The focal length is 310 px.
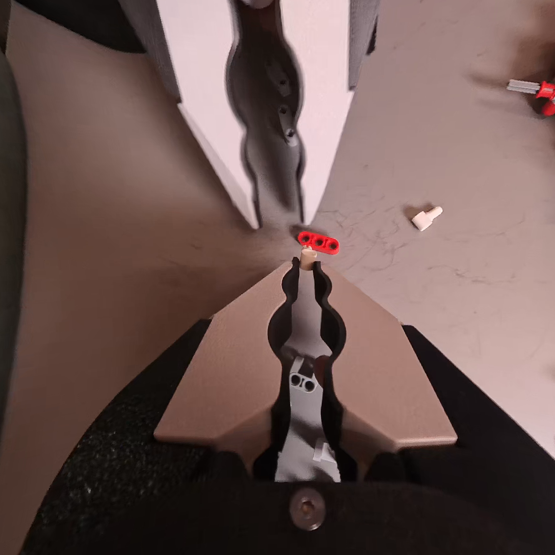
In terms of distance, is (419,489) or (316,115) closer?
(419,489)

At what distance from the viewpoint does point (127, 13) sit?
120 millimetres

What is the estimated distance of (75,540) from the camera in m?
0.051

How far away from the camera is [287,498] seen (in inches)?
1.94

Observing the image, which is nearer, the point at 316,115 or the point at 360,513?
the point at 360,513

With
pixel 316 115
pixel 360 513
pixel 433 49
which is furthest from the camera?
pixel 433 49

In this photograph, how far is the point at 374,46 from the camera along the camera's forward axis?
0.191m

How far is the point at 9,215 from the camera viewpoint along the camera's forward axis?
21.8 centimetres

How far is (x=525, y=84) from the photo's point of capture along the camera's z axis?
151 mm

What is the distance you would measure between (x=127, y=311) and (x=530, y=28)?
11.50 inches

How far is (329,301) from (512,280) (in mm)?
117

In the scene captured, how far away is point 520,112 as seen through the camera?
6.51 inches

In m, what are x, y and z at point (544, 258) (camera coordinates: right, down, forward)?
(0.142, -0.010, 0.150)

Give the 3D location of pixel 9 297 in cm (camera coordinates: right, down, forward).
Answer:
(-16.4, 1.4, 21.2)

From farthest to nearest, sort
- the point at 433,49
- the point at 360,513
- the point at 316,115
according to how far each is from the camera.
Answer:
the point at 433,49, the point at 316,115, the point at 360,513

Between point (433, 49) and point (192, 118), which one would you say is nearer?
point (192, 118)

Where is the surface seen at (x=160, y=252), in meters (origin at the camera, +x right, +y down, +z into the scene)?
(-0.070, -0.014, 0.201)

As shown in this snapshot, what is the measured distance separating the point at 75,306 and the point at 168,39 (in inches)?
6.31

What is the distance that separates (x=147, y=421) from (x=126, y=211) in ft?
0.570

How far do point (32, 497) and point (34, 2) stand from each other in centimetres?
32.6

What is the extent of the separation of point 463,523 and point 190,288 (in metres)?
0.172

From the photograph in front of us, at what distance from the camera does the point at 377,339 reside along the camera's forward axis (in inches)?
3.37

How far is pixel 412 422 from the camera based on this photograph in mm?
63
